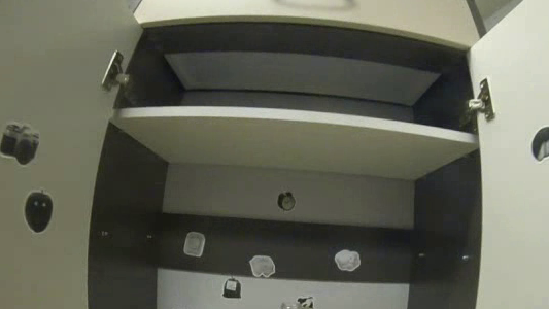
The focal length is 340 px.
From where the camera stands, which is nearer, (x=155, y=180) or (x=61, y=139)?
(x=61, y=139)

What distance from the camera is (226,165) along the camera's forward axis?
629 mm

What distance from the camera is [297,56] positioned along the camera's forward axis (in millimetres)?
545

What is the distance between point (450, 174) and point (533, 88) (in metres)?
0.23

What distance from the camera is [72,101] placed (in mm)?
302

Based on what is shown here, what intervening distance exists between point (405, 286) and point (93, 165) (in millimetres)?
568

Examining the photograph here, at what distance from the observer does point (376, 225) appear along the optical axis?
579mm

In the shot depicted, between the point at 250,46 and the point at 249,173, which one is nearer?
the point at 250,46

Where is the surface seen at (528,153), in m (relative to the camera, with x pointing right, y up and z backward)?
(0.252, 0.017, -0.262)

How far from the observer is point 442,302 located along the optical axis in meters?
0.39

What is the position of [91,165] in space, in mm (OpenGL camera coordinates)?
(-214, -2, -345)

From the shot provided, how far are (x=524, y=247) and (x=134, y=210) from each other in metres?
0.53

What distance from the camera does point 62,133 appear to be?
286 millimetres

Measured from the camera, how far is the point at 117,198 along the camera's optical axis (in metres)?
0.43

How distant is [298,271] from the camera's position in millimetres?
559

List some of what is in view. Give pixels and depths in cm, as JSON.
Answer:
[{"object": "cabinet", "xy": [292, 139], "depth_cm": 46.0}]

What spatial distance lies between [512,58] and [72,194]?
1.698 ft

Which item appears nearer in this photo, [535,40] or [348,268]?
[535,40]
